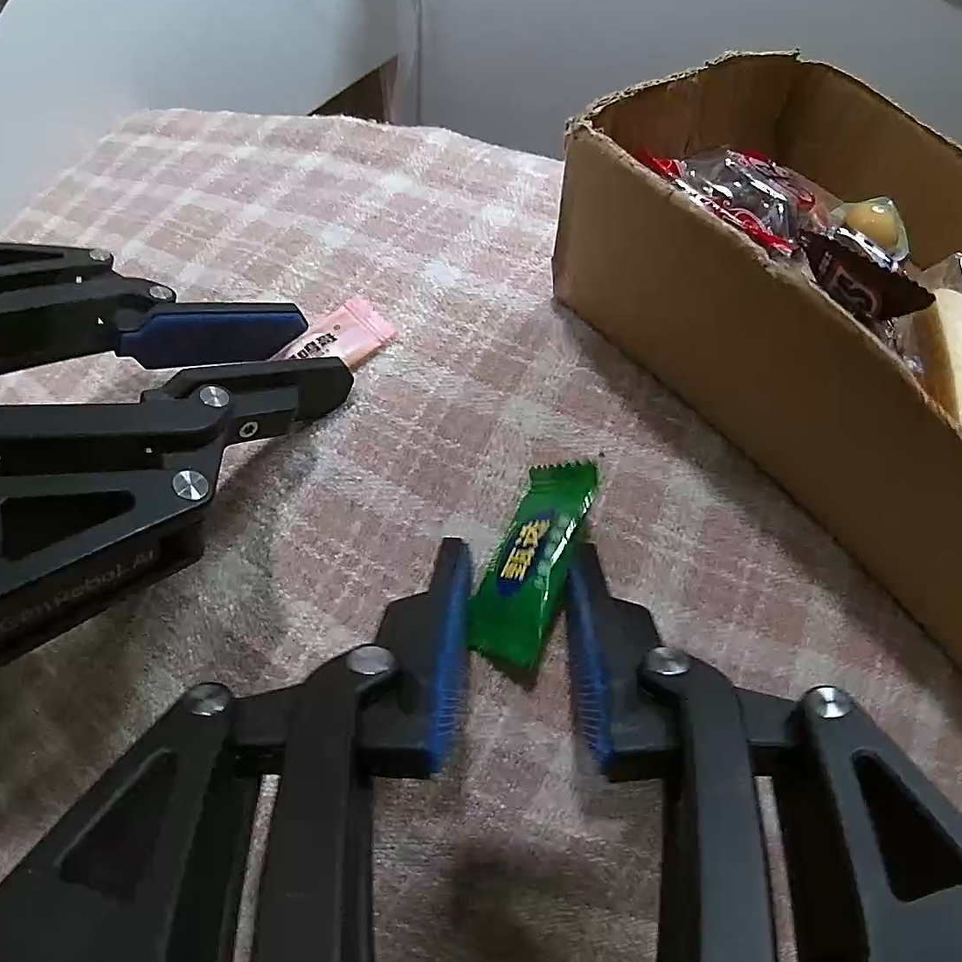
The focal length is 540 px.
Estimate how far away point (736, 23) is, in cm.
40.5
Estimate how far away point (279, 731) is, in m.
0.063
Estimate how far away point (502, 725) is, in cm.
10.8
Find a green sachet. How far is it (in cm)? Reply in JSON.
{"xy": [533, 569], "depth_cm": 11.0}
